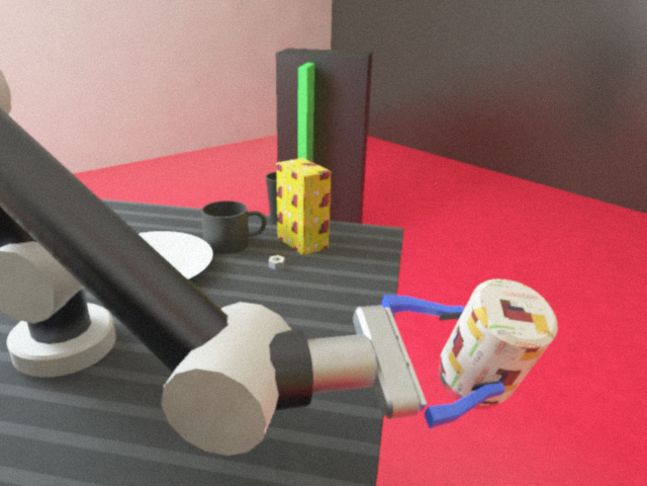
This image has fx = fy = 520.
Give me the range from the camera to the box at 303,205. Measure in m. 0.946 metres
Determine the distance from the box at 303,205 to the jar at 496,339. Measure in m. 0.504 metres
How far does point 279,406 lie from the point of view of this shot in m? 0.497 metres
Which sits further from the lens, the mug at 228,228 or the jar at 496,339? The mug
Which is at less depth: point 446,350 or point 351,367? Point 351,367
